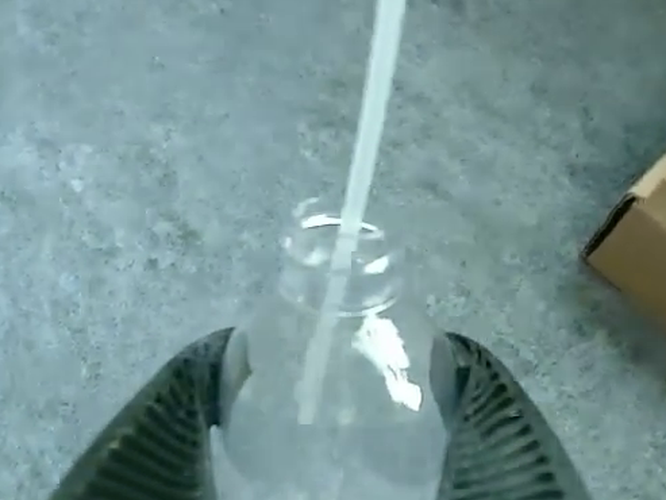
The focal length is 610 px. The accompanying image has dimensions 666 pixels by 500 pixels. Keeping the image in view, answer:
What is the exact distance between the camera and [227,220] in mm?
236

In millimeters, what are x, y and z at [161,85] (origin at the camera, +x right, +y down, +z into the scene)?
(-75, -72, 268)

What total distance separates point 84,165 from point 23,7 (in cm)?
10.2

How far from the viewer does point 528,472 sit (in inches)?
3.41

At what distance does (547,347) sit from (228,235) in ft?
0.406

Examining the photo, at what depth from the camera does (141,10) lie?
0.953ft

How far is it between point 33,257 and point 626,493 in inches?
8.51

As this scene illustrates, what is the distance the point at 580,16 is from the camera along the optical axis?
30.5cm

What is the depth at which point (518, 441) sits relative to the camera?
9.3 cm

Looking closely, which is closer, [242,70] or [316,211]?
[316,211]

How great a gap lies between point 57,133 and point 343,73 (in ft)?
0.407

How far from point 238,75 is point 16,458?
172 mm

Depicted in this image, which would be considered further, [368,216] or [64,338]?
[368,216]

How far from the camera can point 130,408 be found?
0.321 feet

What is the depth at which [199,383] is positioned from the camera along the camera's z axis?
0.352 ft

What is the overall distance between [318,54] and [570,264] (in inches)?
5.77

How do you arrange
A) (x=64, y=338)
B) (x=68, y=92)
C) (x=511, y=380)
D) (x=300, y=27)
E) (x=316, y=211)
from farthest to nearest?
(x=300, y=27)
(x=68, y=92)
(x=316, y=211)
(x=64, y=338)
(x=511, y=380)

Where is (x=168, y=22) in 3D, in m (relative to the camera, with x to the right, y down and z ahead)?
(-0.078, -0.107, 0.288)

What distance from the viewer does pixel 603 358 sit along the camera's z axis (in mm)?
215

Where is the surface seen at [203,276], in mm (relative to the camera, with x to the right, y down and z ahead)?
(-47, 10, 224)

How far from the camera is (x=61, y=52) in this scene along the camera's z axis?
0.275 m

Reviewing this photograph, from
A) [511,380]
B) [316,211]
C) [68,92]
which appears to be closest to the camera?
[511,380]
